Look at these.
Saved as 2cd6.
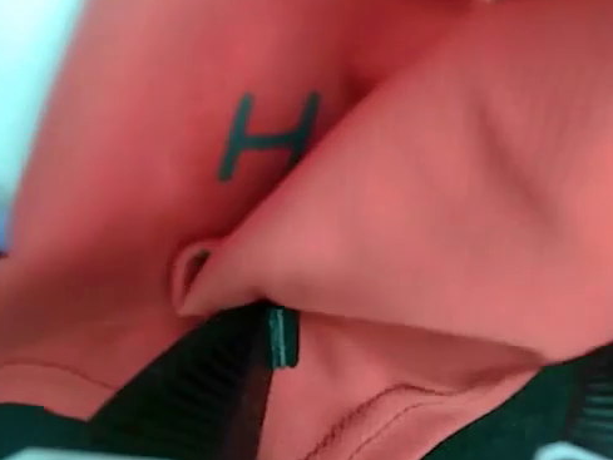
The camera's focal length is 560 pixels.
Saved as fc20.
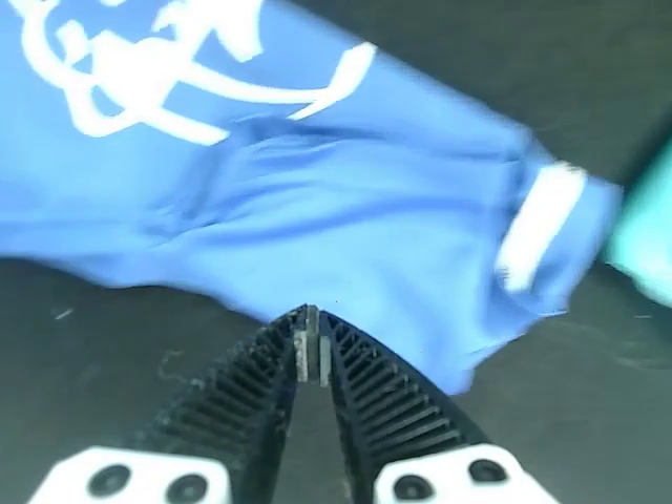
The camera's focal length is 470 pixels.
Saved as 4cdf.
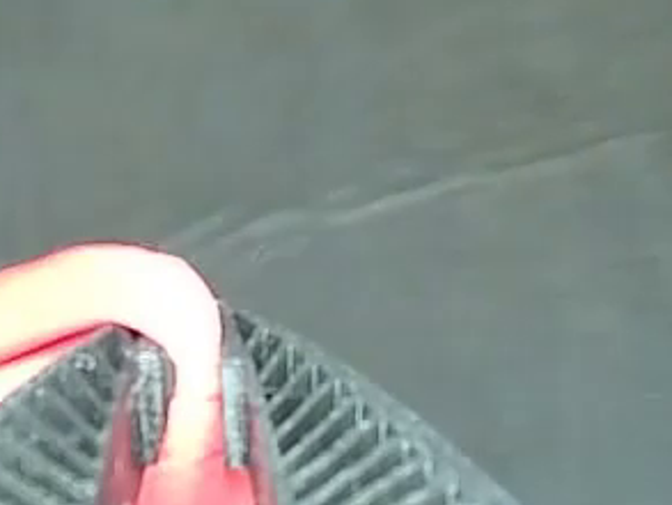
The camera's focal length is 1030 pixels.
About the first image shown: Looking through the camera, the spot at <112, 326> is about 5.5 inches away.
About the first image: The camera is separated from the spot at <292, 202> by 4.4 inches.
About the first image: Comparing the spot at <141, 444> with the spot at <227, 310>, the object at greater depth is the spot at <227, 310>.
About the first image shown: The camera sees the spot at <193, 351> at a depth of 4.1 inches.
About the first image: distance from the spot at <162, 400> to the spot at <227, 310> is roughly 1.2 inches
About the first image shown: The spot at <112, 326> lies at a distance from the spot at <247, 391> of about 2.1 inches.
